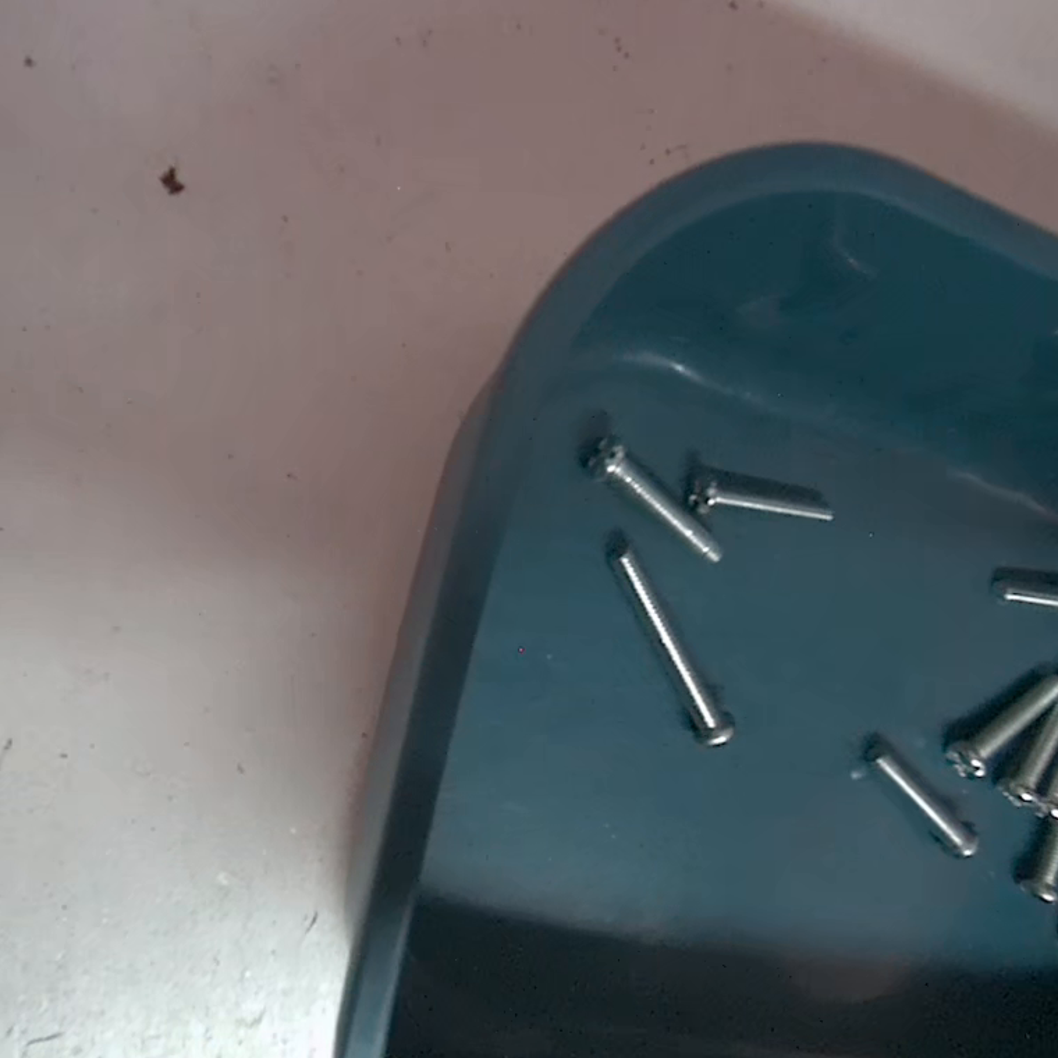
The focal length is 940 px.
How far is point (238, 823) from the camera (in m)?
0.171
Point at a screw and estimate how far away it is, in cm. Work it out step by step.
Location: (716, 727)
Edges: (609, 545), (722, 744)
Span in the image = √((722 − 609)² + (744 − 545)²) = 229 px
Physical span ≈ 4.7 cm
Depth = focal length × physical span ÷ span in the image = 940 × 4.7 ÷ 229 = 19.3 cm
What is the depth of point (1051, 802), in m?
0.223
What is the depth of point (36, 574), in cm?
15.7
